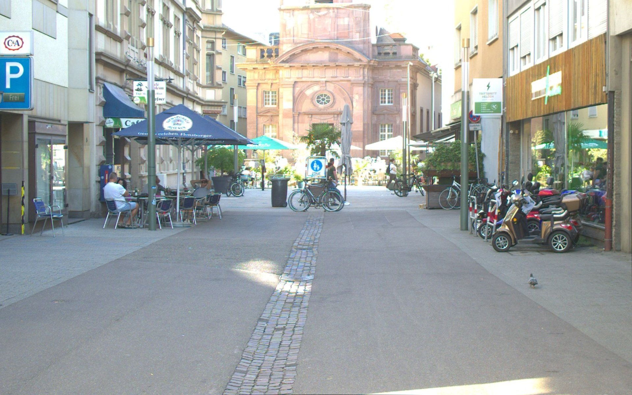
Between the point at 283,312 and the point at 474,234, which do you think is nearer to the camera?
the point at 283,312

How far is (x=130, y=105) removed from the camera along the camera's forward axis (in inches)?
1264

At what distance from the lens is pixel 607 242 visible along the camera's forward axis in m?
20.6

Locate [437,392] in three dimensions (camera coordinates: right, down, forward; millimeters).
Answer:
(877, 1400, 8001)

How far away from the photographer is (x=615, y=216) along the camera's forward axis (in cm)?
1955

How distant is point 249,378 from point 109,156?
23516 millimetres

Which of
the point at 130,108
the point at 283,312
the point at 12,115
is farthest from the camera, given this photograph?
the point at 130,108

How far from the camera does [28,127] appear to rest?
2391 centimetres

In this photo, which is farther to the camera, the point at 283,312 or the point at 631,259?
the point at 631,259

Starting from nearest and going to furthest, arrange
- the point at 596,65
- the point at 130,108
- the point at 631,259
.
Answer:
the point at 631,259 → the point at 596,65 → the point at 130,108

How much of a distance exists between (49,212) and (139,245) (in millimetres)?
3112

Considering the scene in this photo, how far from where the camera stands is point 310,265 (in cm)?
1870

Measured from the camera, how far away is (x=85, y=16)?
92.4 feet

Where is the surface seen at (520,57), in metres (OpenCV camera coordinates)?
(5.68, -3.70, 30.94)

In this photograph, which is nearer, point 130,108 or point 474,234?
point 474,234

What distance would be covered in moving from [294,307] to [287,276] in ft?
12.7

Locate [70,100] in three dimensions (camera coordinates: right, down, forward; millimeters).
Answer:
(-5871, -2242, 27250)

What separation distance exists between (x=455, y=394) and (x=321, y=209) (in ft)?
99.4

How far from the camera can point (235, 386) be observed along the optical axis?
26.6ft

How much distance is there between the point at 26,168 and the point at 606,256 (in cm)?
1223

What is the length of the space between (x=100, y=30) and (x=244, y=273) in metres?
14.0

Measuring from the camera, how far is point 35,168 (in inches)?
949

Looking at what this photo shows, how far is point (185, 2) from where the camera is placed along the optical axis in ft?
154
